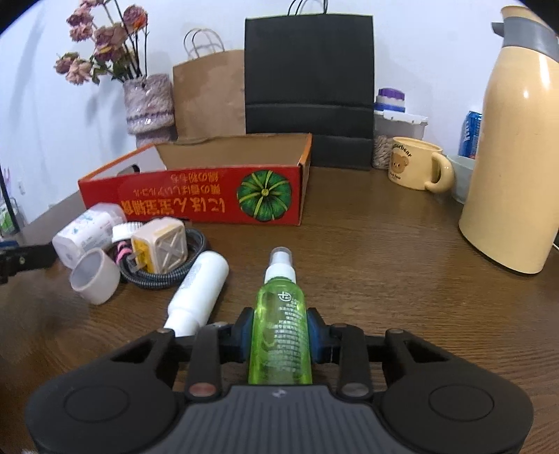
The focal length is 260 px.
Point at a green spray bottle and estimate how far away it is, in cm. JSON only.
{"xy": [280, 325], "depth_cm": 12.1}
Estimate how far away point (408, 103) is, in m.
0.49
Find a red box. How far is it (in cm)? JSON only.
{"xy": [196, 196], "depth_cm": 28.8}
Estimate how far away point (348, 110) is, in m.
0.44
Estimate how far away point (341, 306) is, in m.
0.19
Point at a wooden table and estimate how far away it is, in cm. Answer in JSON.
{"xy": [384, 279], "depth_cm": 21.8}
